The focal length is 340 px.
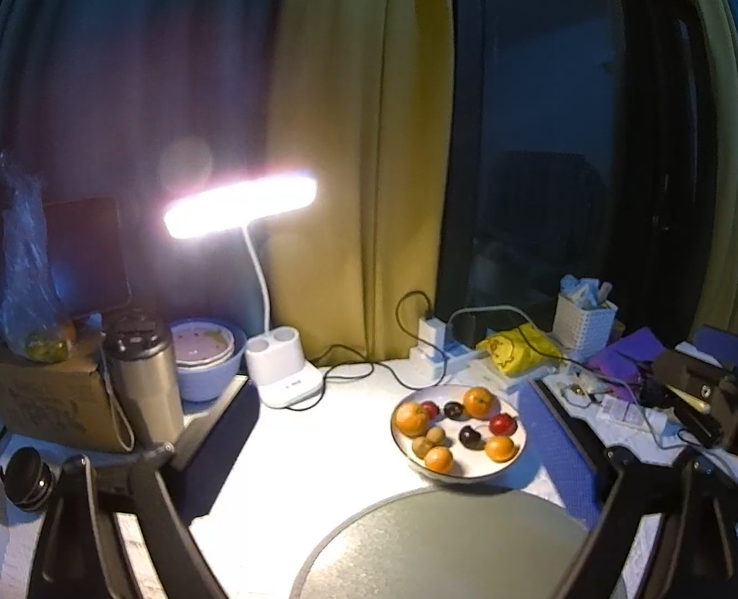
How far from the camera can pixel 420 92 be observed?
39.4 centimetres

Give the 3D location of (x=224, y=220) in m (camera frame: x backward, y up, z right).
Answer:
(-0.304, 0.077, -0.143)

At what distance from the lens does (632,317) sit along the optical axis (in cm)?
97.7

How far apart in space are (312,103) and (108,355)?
37.9cm

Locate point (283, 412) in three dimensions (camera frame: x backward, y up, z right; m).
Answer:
(-0.455, -0.162, -0.124)

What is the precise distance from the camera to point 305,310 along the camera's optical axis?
0.527m

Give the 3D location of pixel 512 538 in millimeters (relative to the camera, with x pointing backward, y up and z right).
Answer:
(-258, -247, 143)

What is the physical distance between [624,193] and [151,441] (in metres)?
1.247

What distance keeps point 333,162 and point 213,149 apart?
0.182 meters

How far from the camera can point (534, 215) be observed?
667 mm

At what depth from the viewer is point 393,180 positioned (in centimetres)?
46.0

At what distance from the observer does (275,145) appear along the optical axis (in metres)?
0.404

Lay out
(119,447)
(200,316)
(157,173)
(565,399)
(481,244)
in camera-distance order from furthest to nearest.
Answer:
1. (481,244)
2. (200,316)
3. (565,399)
4. (157,173)
5. (119,447)

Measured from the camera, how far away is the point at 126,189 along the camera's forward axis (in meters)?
0.394

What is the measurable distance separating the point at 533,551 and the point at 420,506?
5.29 inches

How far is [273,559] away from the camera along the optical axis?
0.788ft

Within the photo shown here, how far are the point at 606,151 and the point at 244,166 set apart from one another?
0.892 m

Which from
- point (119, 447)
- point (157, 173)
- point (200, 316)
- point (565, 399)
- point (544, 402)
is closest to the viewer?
point (544, 402)

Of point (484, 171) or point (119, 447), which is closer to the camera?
point (119, 447)

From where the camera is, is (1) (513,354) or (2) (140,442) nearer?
(2) (140,442)

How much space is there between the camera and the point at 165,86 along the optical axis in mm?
348

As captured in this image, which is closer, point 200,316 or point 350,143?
point 350,143

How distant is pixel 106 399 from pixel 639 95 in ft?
4.736
